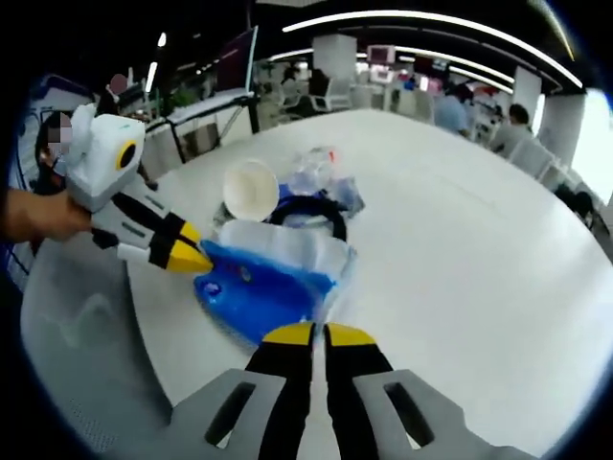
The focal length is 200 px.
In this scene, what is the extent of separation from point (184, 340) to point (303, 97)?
370.6 centimetres

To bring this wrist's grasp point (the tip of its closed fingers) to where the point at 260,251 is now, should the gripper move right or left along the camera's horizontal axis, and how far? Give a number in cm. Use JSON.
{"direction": "left", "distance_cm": 5.9}

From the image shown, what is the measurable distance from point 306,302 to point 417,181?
33.8cm

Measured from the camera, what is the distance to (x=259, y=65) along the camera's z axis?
403.7 centimetres

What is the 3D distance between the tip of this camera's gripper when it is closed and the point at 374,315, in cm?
7.6

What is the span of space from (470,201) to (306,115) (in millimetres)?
3375

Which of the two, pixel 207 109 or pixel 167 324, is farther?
pixel 207 109

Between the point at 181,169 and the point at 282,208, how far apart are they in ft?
1.344

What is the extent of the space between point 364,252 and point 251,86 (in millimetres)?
607

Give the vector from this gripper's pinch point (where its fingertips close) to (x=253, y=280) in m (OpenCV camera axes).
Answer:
(-0.063, -0.016, 0.033)

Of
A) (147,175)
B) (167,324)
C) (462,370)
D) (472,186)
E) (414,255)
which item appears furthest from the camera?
(147,175)

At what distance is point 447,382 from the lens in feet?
0.393

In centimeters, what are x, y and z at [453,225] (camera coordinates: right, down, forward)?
(21.9, -1.2, 26.9)

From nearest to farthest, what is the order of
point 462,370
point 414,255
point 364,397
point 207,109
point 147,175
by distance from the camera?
point 364,397 < point 462,370 < point 414,255 < point 207,109 < point 147,175

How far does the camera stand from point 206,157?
49.6 centimetres

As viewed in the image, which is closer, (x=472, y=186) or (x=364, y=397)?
(x=364, y=397)

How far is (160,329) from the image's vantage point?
161mm

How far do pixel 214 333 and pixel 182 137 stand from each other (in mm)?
2089

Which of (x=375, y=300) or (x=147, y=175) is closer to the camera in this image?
(x=375, y=300)

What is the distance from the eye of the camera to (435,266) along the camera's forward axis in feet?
0.714

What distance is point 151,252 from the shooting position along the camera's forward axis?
0.130 metres

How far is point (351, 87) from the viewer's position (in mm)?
2842

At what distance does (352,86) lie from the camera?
2.827m

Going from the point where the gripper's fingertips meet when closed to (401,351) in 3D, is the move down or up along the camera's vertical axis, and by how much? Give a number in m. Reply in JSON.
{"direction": "down", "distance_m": 0.054}

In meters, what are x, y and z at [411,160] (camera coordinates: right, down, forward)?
(0.233, -0.177, 0.435)

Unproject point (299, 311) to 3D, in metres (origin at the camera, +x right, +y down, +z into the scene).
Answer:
(-0.012, 0.059, 0.145)

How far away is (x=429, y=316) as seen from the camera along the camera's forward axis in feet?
0.570
